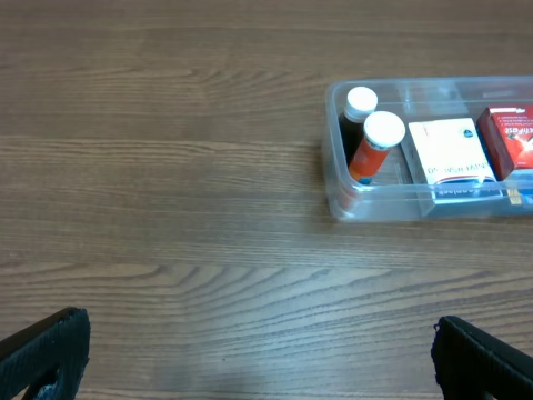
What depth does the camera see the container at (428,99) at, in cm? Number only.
40.1
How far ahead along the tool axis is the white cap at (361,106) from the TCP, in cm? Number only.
27.8
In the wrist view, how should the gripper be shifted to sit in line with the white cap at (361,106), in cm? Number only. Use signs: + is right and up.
9.7, 0.2
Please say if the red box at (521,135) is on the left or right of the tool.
right
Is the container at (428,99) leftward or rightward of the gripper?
right
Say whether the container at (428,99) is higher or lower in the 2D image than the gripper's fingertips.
higher
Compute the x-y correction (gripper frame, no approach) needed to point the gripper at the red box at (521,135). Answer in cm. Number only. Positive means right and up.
28.8, -3.6
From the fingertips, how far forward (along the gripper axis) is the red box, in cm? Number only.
31.7
